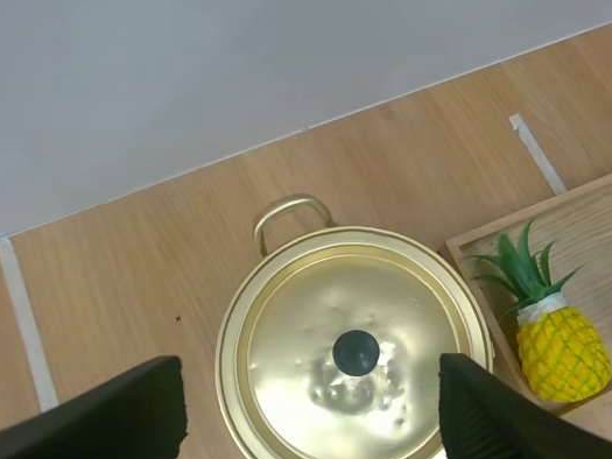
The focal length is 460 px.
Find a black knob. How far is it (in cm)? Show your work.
Position in the image: (357, 347)
Opposite edges: (333, 352), (379, 352)
Size in pixels = 379 − 333 = 46 px
True size ≈ 2.6 cm
Distance = focal length × true size / size in pixels = 460 × 2.6 / 46 = 26.0 cm
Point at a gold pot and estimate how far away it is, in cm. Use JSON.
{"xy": [339, 326], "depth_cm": 28.7}
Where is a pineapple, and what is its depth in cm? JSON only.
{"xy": [564, 358], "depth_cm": 29.9}
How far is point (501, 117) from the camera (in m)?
0.428
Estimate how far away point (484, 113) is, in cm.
42.8
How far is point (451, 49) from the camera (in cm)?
38.8
